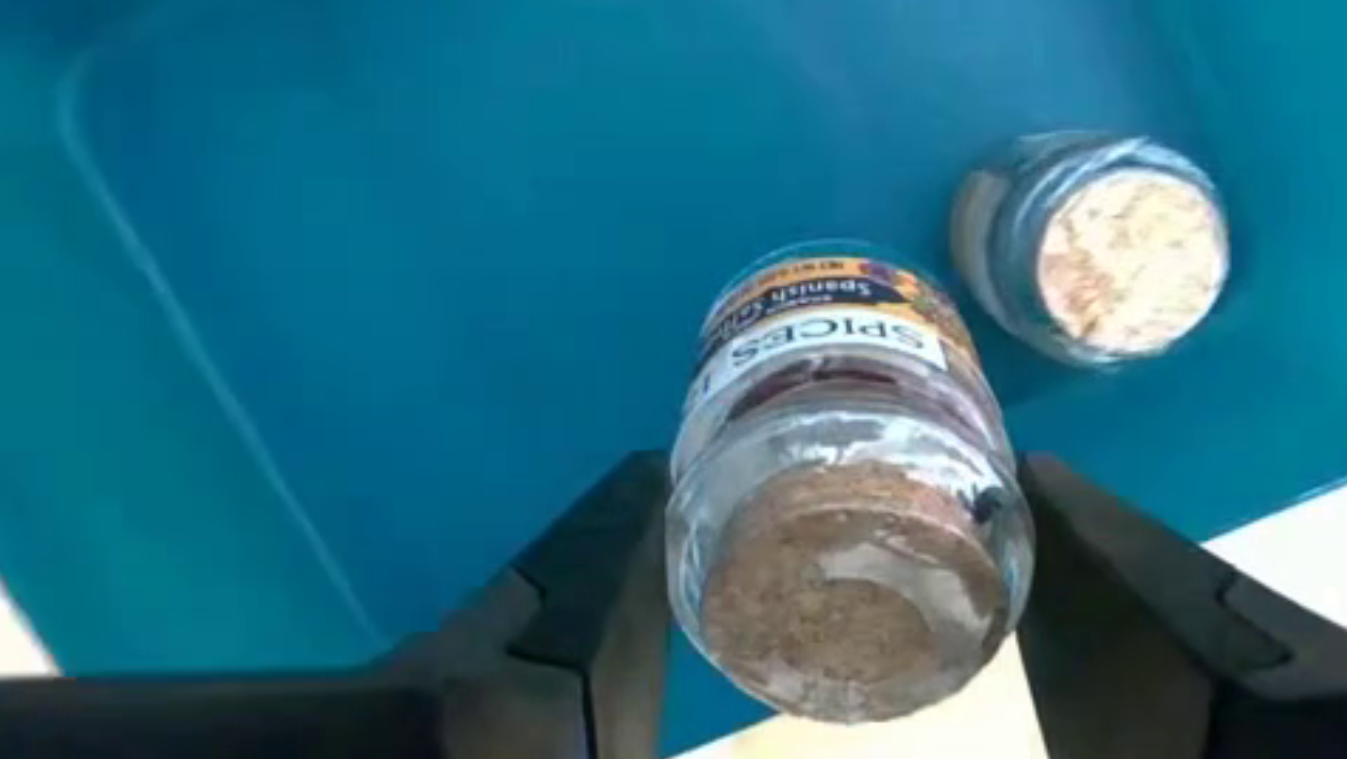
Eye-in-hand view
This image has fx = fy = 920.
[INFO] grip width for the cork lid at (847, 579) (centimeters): 3
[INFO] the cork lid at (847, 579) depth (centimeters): 9
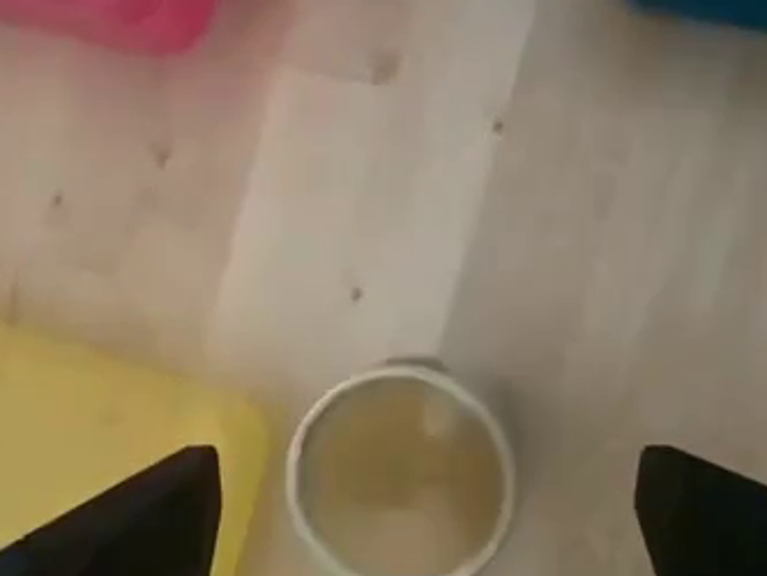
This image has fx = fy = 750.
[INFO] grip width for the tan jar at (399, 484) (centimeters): 6
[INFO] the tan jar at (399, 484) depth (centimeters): 19
